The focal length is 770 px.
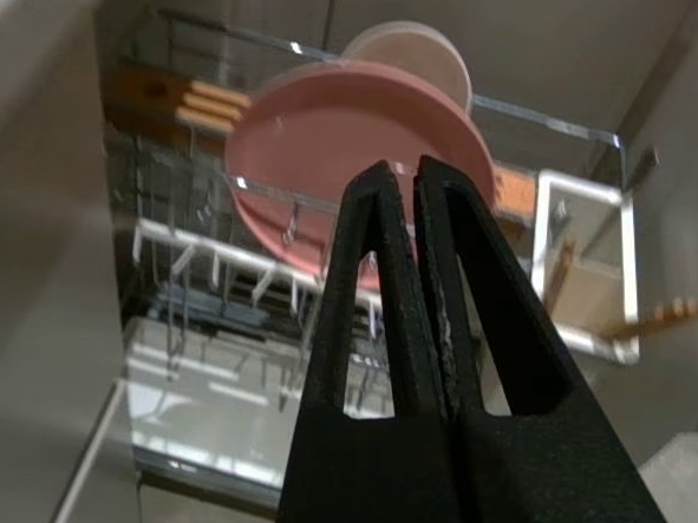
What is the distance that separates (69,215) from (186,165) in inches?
8.79

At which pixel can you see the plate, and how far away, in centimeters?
(321, 144), 58.0 centimeters

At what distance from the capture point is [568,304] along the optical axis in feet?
1.871

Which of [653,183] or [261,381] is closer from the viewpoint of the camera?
[653,183]

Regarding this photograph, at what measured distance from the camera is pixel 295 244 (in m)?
0.618

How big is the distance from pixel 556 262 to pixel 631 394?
0.122 meters

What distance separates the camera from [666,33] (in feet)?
2.197

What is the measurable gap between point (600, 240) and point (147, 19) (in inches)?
17.62

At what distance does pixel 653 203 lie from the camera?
0.640 metres

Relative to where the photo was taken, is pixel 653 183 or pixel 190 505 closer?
pixel 653 183

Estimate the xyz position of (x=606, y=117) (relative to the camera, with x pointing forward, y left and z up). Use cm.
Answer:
(76.4, -25.7, 14.5)

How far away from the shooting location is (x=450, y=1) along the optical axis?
0.698 meters

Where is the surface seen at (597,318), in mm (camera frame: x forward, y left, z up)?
(567, -181, -41)

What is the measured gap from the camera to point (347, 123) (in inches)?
22.13

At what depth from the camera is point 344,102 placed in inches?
21.53

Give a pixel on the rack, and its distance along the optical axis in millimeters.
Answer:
[214, 243], 640 millimeters

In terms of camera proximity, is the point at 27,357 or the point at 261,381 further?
the point at 261,381

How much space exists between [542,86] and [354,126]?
27.0 cm

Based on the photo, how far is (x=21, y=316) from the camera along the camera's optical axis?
39.2 centimetres
